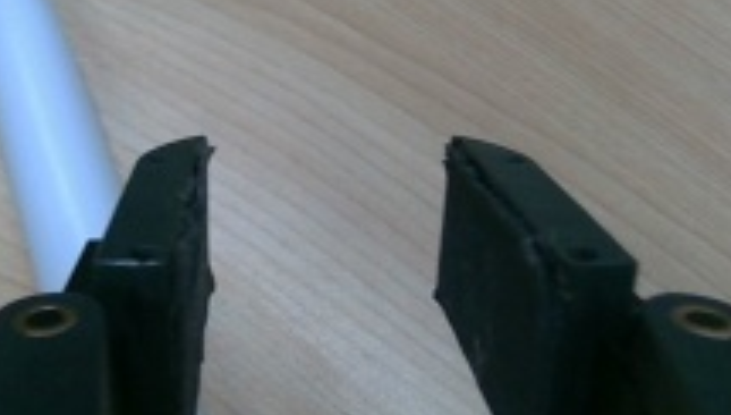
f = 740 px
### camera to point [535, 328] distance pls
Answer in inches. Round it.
Depth: 3 in.

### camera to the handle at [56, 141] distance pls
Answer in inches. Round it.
Depth: 7 in.

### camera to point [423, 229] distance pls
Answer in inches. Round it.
Depth: 8 in.

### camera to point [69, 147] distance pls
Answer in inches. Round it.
Depth: 7 in.

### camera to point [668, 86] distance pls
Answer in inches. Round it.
Depth: 9 in.

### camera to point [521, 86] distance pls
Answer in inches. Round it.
Depth: 8 in.

